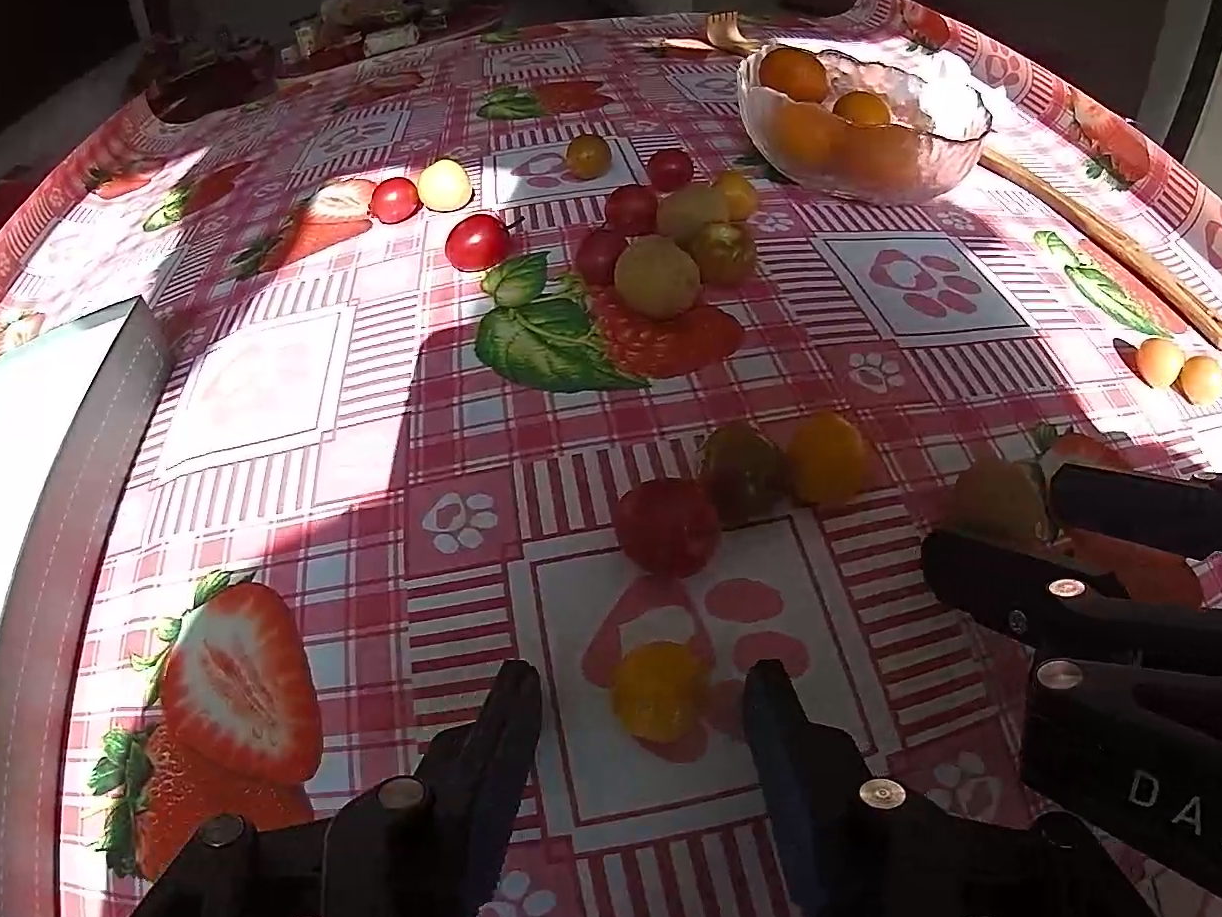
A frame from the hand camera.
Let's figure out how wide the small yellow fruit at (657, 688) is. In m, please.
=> 0.019 m
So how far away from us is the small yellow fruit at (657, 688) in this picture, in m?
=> 0.112 m
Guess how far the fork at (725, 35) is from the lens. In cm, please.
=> 39.9 cm
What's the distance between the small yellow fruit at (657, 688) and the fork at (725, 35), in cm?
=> 52.6 cm
